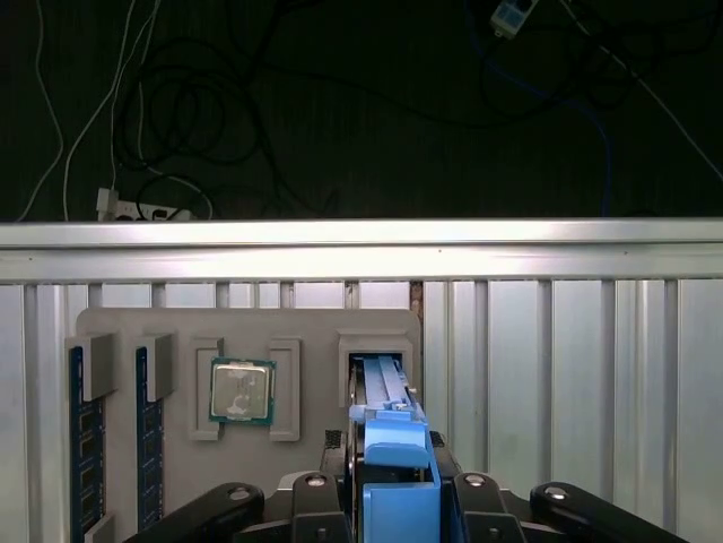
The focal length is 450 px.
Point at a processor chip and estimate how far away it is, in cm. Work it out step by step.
Position in the image: (243, 391)
Edges: (210, 389), (272, 392)
Apparent span = sqrt((272 - 210)^2 + (392 - 389)^2) = 62 px
Real span: about 3.6 cm
Distance = focal length * real span / apparent span = 450 * 3.6 / 62 = 26.1 cm
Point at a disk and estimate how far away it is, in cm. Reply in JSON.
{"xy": [383, 386], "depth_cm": 17.9}
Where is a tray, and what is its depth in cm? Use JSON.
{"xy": [306, 328], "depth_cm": 26.7}
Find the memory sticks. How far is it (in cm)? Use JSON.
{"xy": [78, 454], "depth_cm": 24.4}
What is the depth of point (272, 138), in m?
1.100
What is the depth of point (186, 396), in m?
0.268
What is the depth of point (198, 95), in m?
1.101
